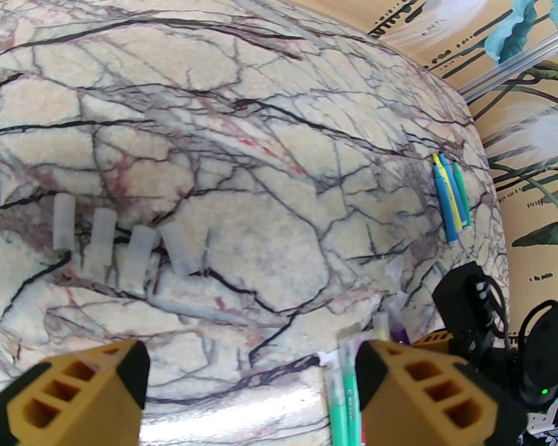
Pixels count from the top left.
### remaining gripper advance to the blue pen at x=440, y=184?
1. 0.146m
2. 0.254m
2

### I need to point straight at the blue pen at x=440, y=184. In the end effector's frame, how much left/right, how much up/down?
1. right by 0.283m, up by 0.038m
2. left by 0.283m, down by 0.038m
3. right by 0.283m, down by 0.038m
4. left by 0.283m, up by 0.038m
3

